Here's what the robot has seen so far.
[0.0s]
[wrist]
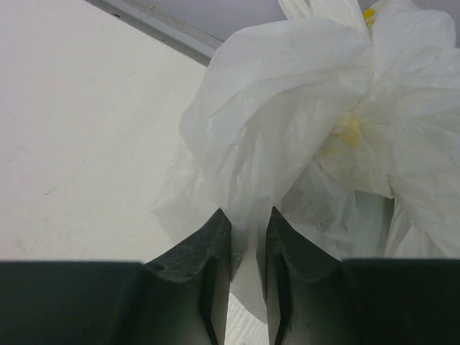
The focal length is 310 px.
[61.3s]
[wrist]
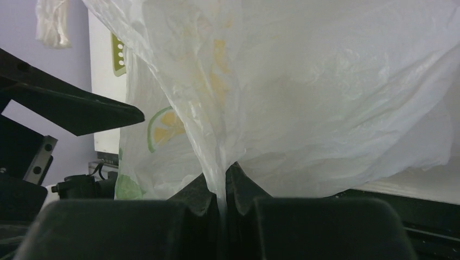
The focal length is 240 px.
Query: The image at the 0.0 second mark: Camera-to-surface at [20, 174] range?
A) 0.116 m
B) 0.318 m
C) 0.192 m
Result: B
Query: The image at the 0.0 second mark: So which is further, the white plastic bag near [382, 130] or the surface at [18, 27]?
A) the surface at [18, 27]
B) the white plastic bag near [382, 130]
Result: A
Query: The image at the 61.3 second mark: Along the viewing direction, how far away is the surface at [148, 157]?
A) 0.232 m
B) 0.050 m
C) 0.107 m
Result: A
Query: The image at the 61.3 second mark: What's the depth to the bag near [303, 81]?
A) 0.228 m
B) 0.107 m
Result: A
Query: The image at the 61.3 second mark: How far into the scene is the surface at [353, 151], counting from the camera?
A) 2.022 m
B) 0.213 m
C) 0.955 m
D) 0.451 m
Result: B
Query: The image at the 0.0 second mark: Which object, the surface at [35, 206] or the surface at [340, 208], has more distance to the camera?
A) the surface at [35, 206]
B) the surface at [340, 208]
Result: A
